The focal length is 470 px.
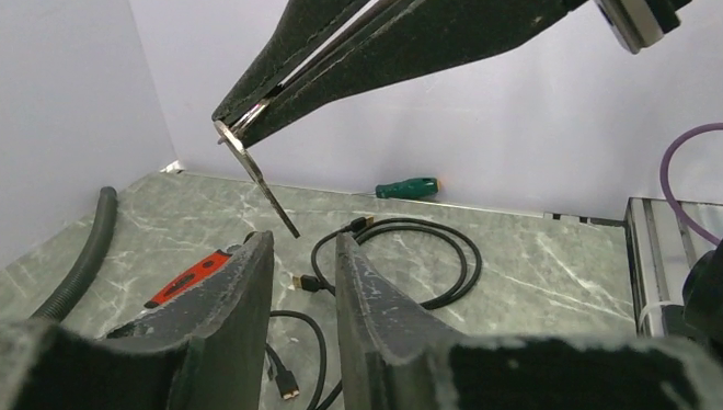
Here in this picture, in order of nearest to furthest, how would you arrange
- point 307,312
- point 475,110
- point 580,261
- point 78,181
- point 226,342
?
point 226,342 → point 307,312 → point 580,261 → point 475,110 → point 78,181

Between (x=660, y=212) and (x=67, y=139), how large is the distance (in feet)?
2.526

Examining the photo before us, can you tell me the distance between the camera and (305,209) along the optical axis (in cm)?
63.8

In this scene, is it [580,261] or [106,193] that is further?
[106,193]

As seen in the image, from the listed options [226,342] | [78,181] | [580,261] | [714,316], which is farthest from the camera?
[78,181]

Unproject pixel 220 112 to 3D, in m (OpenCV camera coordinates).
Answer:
(-0.036, -0.023, 0.116)

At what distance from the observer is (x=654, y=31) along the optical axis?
0.102 meters

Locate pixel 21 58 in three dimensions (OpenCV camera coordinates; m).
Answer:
(-0.437, -0.187, 0.563)

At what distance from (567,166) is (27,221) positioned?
705 millimetres

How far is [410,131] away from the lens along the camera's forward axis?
643mm

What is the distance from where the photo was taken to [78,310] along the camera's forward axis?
49.9 cm

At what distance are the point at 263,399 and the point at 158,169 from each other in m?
0.547

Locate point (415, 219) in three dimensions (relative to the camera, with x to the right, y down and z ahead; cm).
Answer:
(6.5, 1.8, 58.5)

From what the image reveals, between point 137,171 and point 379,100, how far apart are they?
42.6cm

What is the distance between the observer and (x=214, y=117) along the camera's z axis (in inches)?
4.61

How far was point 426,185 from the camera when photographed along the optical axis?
2.138 feet

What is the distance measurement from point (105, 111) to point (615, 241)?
0.705 metres

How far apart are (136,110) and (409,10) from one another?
75.3 centimetres

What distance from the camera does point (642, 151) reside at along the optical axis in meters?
0.557

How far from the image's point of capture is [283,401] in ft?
1.263

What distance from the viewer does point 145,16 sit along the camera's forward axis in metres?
0.701

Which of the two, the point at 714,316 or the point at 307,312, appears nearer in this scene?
the point at 714,316

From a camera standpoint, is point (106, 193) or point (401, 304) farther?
point (106, 193)
